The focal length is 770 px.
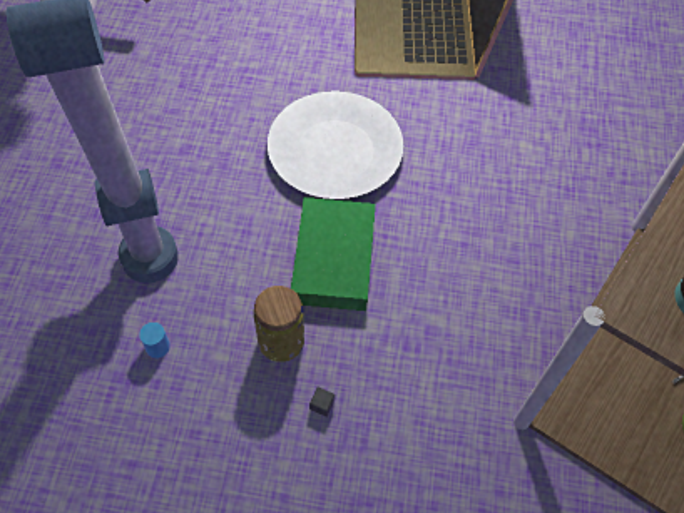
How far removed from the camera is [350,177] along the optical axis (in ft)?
4.03

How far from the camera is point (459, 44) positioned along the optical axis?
4.495ft

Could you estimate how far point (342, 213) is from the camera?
3.788ft

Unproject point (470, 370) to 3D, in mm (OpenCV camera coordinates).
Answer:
(178, 156, 1075)

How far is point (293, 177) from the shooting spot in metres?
1.21

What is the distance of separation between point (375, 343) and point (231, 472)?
25.9cm

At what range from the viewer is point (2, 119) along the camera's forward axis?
1.28m

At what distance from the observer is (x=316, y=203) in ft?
3.81

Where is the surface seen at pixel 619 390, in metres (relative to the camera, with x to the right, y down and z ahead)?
(0.375, 0.180, 1.053)

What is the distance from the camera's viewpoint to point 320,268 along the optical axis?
3.631ft

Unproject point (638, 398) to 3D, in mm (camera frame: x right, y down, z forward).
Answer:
(398, 190, 1047)

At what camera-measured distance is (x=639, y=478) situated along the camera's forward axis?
3.262 feet

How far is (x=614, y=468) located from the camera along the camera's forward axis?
1.00m
